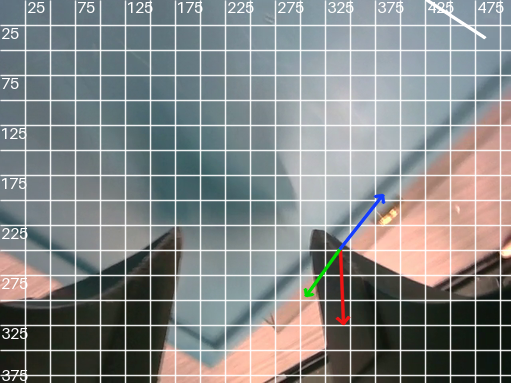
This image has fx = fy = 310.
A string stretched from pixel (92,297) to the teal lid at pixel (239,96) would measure 108 millimetres.
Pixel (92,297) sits 69 millimetres from the camera.
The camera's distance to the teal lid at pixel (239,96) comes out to 147 millimetres.
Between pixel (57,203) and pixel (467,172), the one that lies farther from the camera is pixel (467,172).
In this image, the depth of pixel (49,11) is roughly 125 millimetres.
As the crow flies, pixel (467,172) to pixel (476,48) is 267 millimetres.
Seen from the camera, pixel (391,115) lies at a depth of 163 millimetres.
